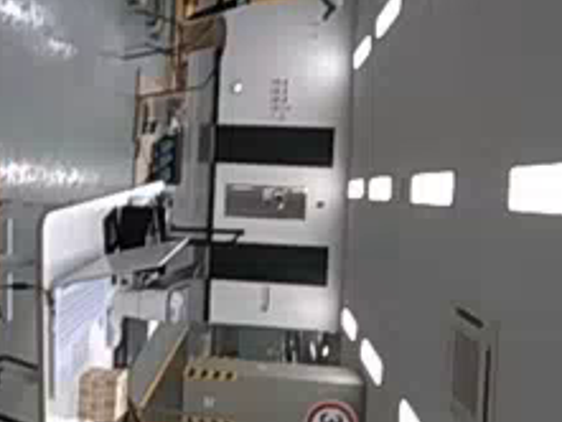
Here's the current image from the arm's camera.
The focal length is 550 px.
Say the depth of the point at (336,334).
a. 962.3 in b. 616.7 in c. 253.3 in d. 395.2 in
d. 395.2 in

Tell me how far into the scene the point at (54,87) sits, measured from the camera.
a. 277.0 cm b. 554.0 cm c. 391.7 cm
a. 277.0 cm

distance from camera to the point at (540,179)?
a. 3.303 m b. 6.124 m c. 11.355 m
a. 3.303 m

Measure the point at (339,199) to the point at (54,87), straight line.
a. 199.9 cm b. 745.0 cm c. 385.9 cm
b. 745.0 cm

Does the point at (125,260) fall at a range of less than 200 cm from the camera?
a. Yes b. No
a. Yes

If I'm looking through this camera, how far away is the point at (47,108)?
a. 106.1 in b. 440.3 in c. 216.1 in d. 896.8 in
a. 106.1 in

